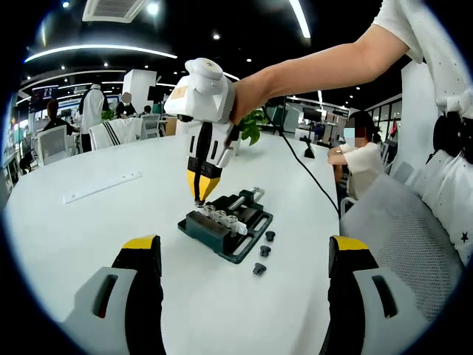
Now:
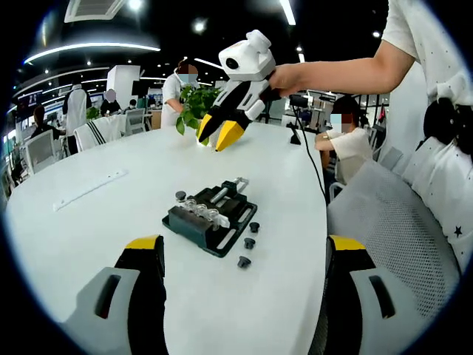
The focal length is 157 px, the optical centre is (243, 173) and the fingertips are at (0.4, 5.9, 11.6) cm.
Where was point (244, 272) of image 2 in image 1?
[259, 278]
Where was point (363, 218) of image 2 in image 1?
[375, 230]
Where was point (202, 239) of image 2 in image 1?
[219, 244]
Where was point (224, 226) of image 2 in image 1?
[241, 233]
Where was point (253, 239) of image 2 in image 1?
[269, 248]
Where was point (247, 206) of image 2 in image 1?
[263, 216]
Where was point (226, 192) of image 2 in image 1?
[243, 201]
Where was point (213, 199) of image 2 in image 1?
[231, 206]
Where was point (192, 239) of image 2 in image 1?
[208, 245]
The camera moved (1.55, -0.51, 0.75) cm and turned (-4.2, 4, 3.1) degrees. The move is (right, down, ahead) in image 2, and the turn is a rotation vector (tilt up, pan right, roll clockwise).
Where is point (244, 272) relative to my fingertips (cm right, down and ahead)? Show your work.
In image 1: (259, 278)
Lens distortion: too large to triangulate
Depth by eye ≈ 19.7 cm
Right of the camera ≈ 0.1 cm
Down from the camera ≈ 14.4 cm
Offset = (right, down, depth) - fingertips = (0.1, 14.4, 19.7) - (0.4, 5.9, 11.6) = (-0.3, 8.5, 8.1) cm
Between the fingers? no
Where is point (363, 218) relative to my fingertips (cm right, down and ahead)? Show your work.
In image 1: (375, 230)
Lens distortion: too large to triangulate
Depth by eye ≈ 22.8 cm
Right of the camera ≈ 23.3 cm
Down from the camera ≈ 8.7 cm
Offset = (right, down, depth) - fingertips = (23.3, 8.7, 22.8) - (0.4, 5.9, 11.6) = (22.9, 2.8, 11.2) cm
Between the fingers? no
